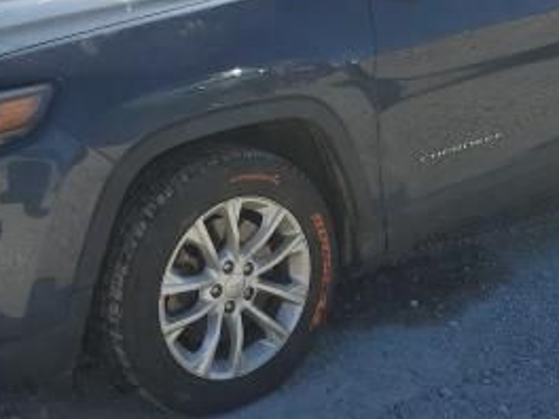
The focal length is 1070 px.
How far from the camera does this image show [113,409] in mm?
3341

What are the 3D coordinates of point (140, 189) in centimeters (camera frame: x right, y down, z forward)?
(-39, -6, 298)

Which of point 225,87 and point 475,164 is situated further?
point 475,164

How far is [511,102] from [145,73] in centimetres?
145

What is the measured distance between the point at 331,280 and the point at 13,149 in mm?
1191

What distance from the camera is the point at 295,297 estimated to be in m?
3.35

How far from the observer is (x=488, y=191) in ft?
12.4

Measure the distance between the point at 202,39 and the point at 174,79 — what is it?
0.53 ft

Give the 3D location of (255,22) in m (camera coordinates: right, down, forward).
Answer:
(-0.07, -0.55, 3.09)

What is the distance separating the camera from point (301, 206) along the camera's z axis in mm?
3270

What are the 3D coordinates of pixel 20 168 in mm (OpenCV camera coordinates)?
(-660, -105, 2704)

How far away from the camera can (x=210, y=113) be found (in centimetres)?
298

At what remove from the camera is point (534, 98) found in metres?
3.80

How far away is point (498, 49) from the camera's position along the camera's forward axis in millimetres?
3645

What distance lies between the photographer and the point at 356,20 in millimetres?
3292

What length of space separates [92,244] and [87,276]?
0.09 meters

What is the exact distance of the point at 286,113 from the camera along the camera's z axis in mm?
3135

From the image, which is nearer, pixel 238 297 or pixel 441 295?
pixel 238 297

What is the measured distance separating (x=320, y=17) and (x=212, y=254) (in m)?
0.78

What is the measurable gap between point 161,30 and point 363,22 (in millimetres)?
694
